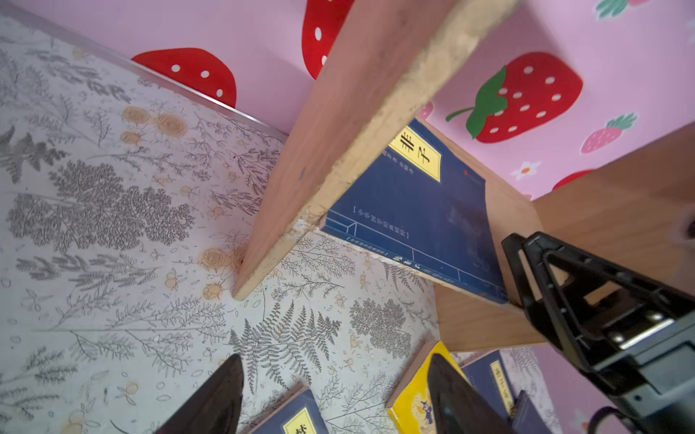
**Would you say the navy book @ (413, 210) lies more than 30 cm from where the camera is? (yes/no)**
No

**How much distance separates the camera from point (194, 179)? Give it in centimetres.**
34.6

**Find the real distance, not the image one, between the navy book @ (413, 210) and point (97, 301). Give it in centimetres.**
31.6

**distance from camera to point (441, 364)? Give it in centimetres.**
8.3

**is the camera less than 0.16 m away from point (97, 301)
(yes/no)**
No

